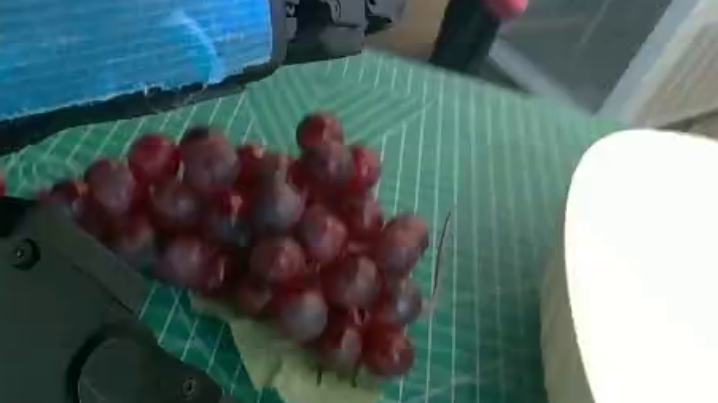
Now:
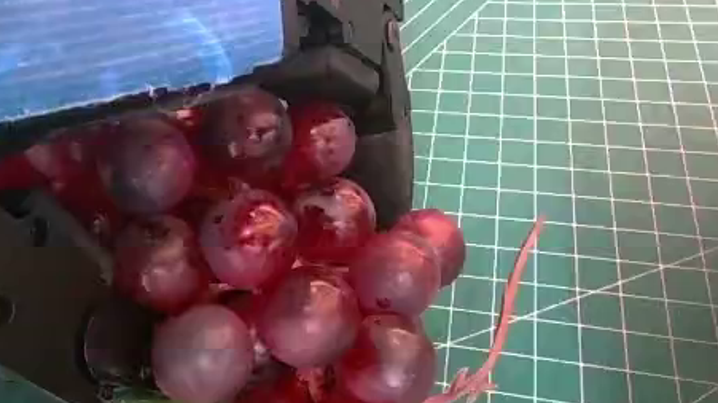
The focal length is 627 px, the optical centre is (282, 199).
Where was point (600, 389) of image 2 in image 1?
[466, 377]
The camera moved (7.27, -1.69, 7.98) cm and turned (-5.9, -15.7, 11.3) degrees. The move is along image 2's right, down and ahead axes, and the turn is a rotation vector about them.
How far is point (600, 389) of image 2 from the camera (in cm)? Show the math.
Match in image 1: (466, 377)
Lens distortion: small
Without the rotation = (466, 377) rotated by (5.9, 15.7, -11.3) degrees = (697, 267)
Disparity in y = 267 - 389 = -122 px
Pixels from centre = 267 - 199 = 68 px
Depth = (focal length × move down - pixels from centre × move ahead) / disparity = (627 × (-1.69) - 68 × 7.98) / (-122) = (-1059.63 - 542.64) / (-122) = -1602.27 / (-122) = 13.1 cm
